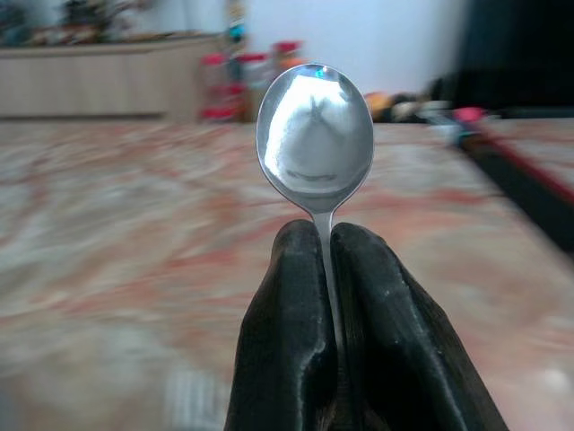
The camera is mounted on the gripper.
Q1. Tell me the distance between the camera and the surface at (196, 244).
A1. Roughly 13.5 inches.

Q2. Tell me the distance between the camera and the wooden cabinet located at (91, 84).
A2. Roughly 32.7 inches.

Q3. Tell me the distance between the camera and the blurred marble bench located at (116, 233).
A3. Roughly 14.5 inches.

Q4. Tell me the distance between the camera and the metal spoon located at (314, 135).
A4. Roughly 4.8 inches.

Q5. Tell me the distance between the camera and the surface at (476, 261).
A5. Roughly 11.9 inches.

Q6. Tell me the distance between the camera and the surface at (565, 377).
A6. Roughly 7.9 inches.

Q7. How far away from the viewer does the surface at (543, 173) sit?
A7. Roughly 18.6 inches.

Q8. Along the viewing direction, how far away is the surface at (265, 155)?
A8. Roughly 4.8 inches.

